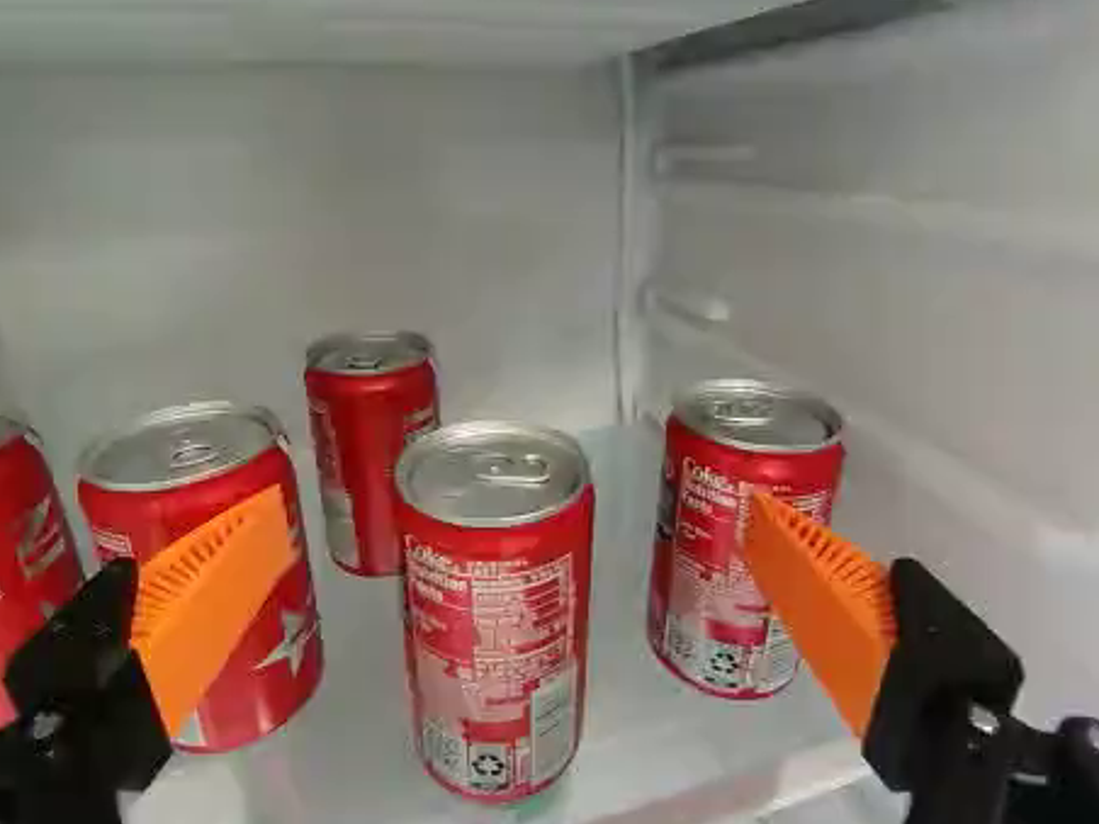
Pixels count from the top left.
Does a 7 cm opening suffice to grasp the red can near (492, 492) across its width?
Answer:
Yes.
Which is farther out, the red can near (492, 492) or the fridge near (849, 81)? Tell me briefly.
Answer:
The fridge is further away.
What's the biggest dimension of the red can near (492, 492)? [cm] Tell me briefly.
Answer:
Roughly 11.1 cm.
